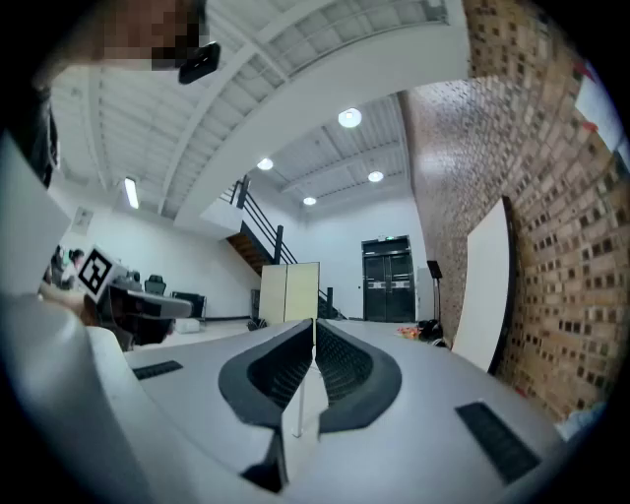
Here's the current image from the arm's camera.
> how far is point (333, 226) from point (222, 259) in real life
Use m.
roughly 4.972 m
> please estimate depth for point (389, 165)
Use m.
roughly 5.375 m
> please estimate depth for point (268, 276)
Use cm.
roughly 388.6 cm
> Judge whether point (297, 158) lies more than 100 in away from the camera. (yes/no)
yes
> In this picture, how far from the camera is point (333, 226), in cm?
roughly 715.3 cm
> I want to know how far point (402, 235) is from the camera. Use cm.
roughly 540.6 cm
